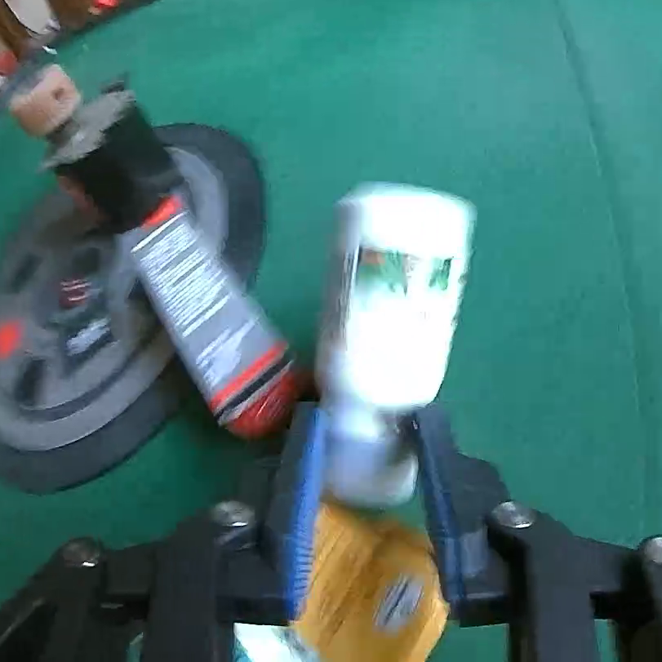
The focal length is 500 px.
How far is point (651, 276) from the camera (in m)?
0.158
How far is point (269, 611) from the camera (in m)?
0.065
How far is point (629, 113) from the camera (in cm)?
19.9
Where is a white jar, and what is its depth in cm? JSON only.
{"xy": [402, 242], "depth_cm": 12.6}
